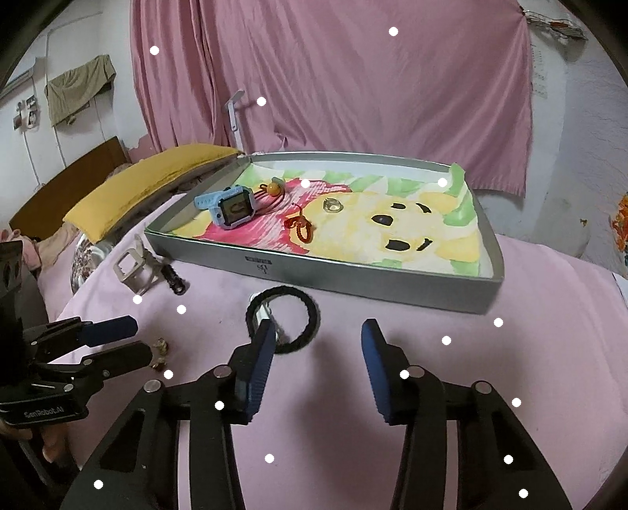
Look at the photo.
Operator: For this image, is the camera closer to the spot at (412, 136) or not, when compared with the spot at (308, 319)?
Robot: no
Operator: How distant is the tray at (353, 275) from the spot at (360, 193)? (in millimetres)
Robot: 173 mm or so.
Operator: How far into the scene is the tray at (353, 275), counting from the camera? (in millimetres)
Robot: It's 159 mm away.
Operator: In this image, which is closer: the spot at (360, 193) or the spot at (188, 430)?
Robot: The spot at (188, 430), by the look of it.
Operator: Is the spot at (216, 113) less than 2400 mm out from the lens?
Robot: yes
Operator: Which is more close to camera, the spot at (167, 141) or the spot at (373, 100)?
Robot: The nearer one is the spot at (373, 100).
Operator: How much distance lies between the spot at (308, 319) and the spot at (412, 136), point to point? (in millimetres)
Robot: I'd say 1089 mm.
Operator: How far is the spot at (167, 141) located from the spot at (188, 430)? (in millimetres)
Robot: Somewhere around 2041 mm.
